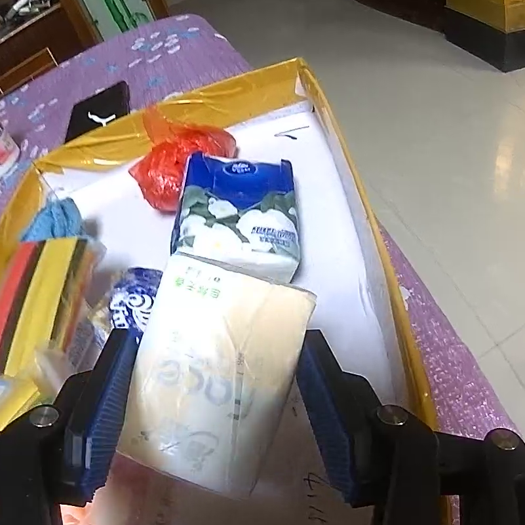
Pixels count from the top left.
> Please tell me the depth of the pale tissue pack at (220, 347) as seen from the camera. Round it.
Around 0.11 m.
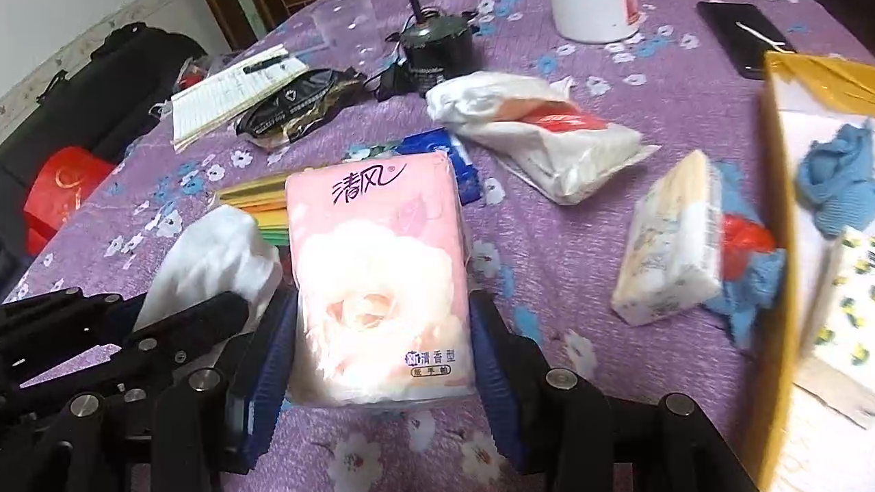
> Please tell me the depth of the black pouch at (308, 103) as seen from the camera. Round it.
Around 0.37 m.
